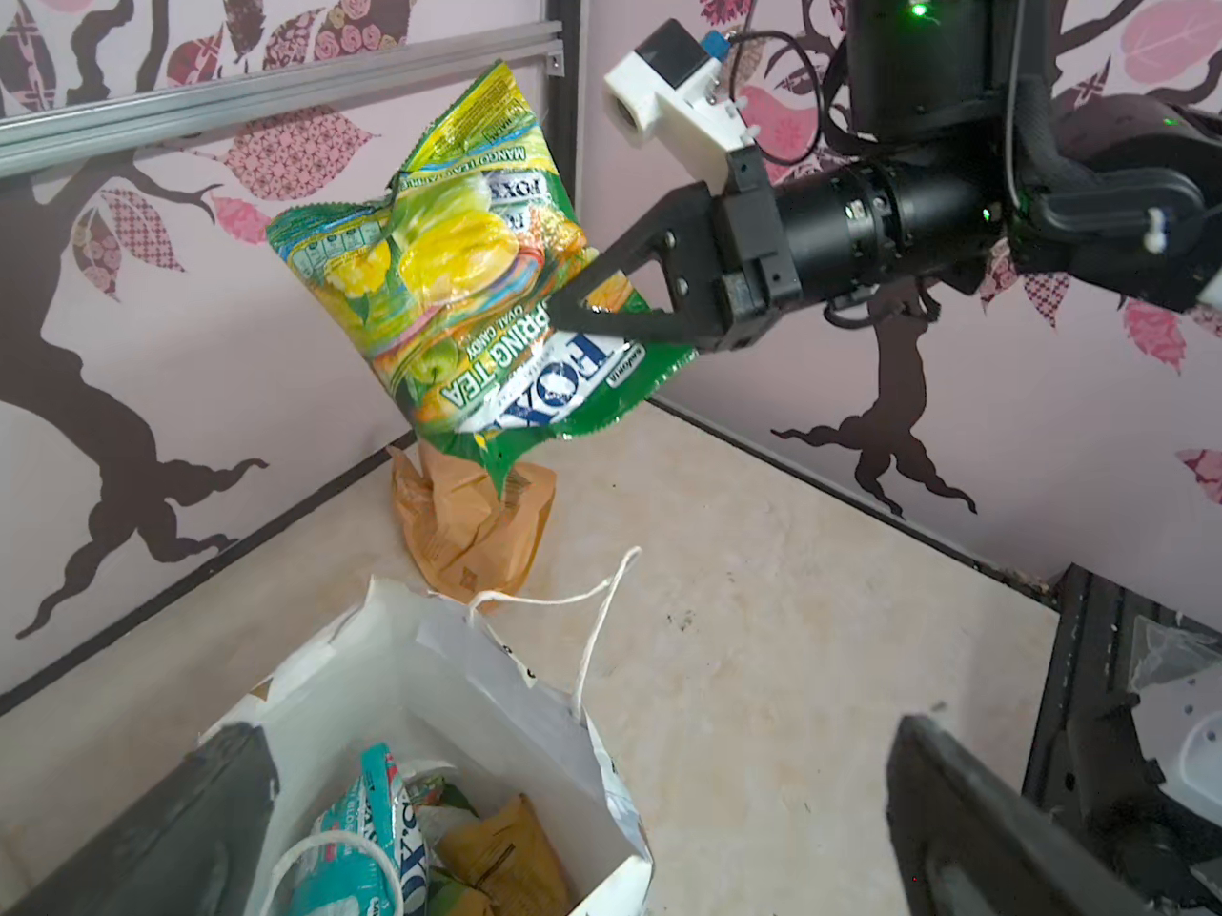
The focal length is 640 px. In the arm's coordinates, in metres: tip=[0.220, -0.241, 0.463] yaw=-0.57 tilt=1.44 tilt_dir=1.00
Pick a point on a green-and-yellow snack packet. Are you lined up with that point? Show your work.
Green-and-yellow snack packet: pixel (437, 266)
Going straight down, the gripper lands: below the picture
Gap right in the picture ≈ -0.054 m
Gap up in the picture ≈ 0.209 m
Picture right, in the arm's axes = (cos(yaw), sin(yaw)) = (cos(-0.57), sin(-0.57)) = (0.842, -0.540)
Picture up, in the arm's axes = (-sin(yaw), cos(yaw)) = (0.540, 0.842)
Move = gap right × picture right + gap up × picture up = -0.054 × (0.842, -0.540) + 0.209 × (0.540, 0.842) = (0.067, 0.205) m
New position = tip + move = (0.220, -0.241) + (0.067, 0.205) = (0.287, -0.036) m
Length of the move = √(0.067² + 0.205²) = 0.216 m
Lined up (within 0.02 m)? 0.216 ≥ 0.02, so no
